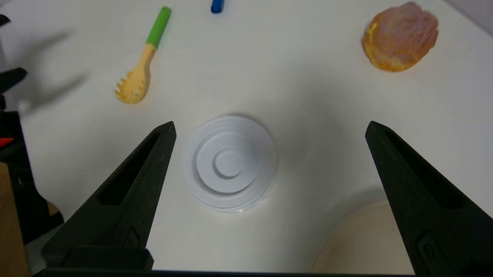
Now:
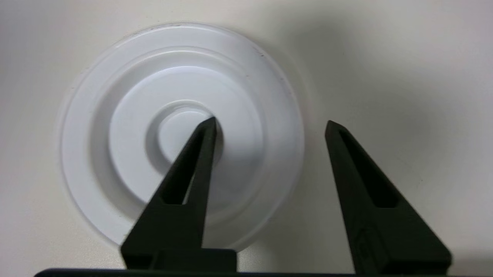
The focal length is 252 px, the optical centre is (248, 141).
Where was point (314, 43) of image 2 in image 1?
[278, 111]
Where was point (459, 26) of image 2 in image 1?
[350, 86]
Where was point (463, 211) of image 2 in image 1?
[369, 174]
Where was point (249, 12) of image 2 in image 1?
[245, 103]
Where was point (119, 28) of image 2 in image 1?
[190, 123]
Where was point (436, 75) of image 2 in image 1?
[342, 112]
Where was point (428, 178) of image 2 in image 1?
[347, 162]
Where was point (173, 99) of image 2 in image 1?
[218, 149]
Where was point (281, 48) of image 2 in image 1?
[263, 116]
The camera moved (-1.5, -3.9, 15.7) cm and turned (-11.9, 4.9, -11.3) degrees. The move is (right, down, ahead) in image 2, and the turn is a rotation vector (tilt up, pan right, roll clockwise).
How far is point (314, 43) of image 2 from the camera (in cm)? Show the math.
In image 1: (278, 111)
Lens distortion: small
Corrected for the turn = (278, 111) rotated by (11.9, -4.9, 11.3) degrees = (268, 61)
Shift in x = 268 - 314 = -46 px
Pixels from centre = 268 - 248 = 20 px
Depth = (focal length * move right - pixels from centre * move ahead) / shift = (252 * (-1.5) - 20 * 15.7) / (-46) = (-378 - 314) / (-46) = -692 / (-46) = 15.0 cm
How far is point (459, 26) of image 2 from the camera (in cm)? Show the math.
In image 1: (350, 86)
Lens distortion: small
Corrected for the turn = (350, 86) rotated by (11.9, -4.9, 11.3) degrees = (345, 51)
Shift in x = 345 - 459 = -114 px
Pixels from centre = 345 - 248 = 97 px
Depth = (focal length * move right - pixels from centre * move ahead) / shift = (252 * (-1.5) - 97 * 15.7) / (-114) = (-378 - 1522.9) / (-114) = -1900.9 / (-114) = 16.7 cm
